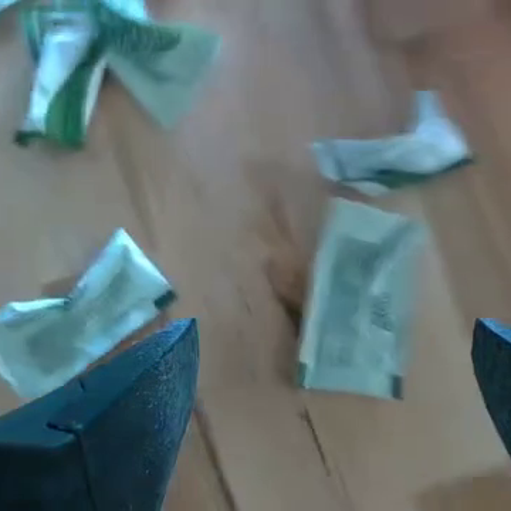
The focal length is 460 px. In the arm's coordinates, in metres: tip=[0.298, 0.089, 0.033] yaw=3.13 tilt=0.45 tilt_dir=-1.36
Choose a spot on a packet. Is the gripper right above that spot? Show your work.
Packet: at (355, 345)
Going straight down, the gripper lands at: (341, 324)
Gap right in the image ~ 0.004 m
Gap up in the image ~ -0.007 m
Image right, in the arm's axes = (cos(yaw), sin(yaw)) = (cos(3.13), sin(3.13)) = (-1.000, 0.012)
Image up, in the arm's axes = (-sin(yaw), cos(yaw)) = (-0.012, -1.000)
Move = gap right * image right + gap up * image up = 0.004 * (-1.000, 0.012) + (-0.007) * (-0.012, -1.000) = (-0.004, 0.007) m
Goal = tip + move = (0.298, 0.089) + (-0.004, 0.007) = (0.294, 0.096) m
Length of the move = sqrt((-0.004)**2 + 0.007**2) = 0.008 m
Lined up (within 0.02 m)? 0.008 < 0.02, so yes
